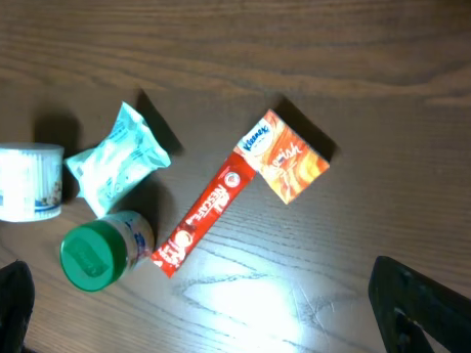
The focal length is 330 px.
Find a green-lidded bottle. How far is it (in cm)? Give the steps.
Location: (106, 246)
Edges: (64, 271), (150, 228)
Apparent size = √((150 - 64)² + (271 - 228)²) = 96 px
Physical size ≈ 9.7 cm
Depth = focal length × physical size / apparent size = 330 × 9.7 / 96 = 33.3 cm
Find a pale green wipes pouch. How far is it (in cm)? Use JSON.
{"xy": [109, 168], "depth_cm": 36.6}
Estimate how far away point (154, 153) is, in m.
0.351
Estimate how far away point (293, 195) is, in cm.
29.4
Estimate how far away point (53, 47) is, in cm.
42.2
